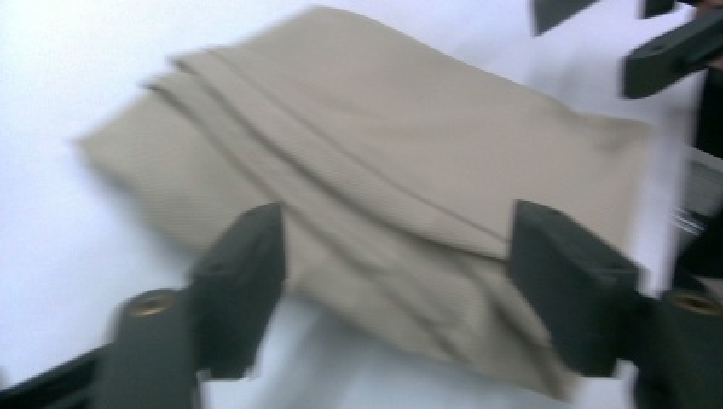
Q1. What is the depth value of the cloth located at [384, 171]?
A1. 16.5cm

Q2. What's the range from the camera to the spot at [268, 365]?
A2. 12.4cm

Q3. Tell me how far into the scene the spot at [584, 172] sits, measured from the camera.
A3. 20.1cm

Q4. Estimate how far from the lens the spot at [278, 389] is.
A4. 12.0cm

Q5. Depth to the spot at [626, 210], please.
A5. 18.7cm

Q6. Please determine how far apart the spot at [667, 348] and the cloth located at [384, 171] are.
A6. 12.1cm

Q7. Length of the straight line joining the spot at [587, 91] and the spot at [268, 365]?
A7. 26.9cm

